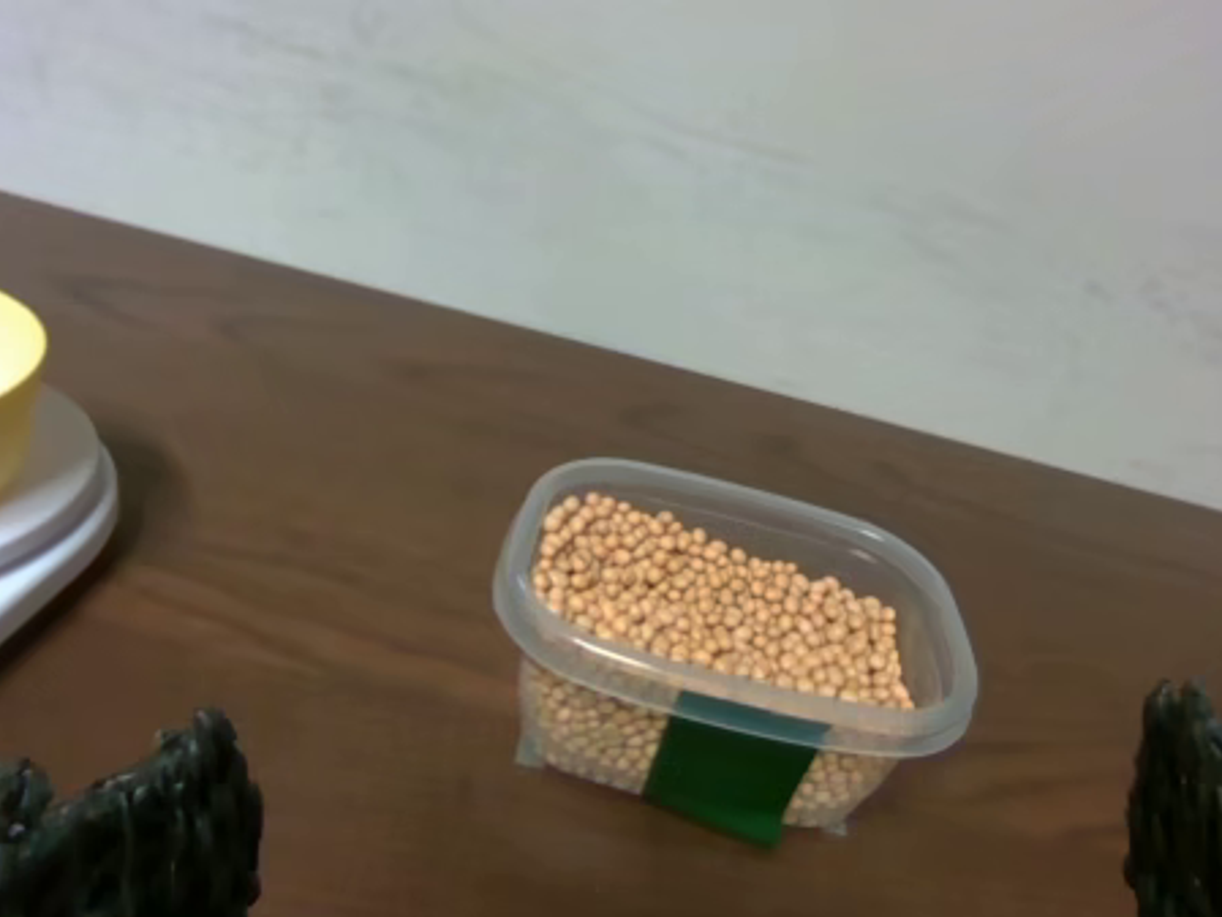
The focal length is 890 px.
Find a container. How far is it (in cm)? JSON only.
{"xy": [608, 695], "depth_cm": 25.5}
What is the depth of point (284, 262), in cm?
59.3
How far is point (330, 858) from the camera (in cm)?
25.4
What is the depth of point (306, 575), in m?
0.35
